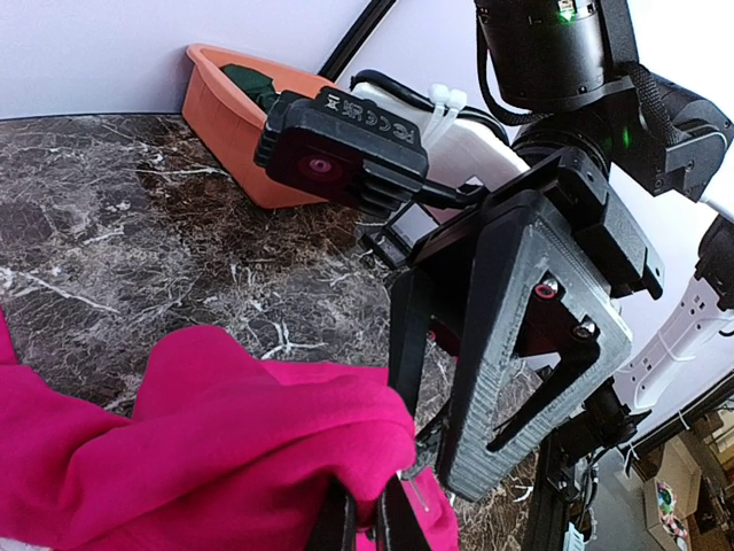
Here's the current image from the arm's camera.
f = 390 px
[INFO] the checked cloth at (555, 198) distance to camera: Not in the image.
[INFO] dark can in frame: No.
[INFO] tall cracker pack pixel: No tall cracker pack visible.
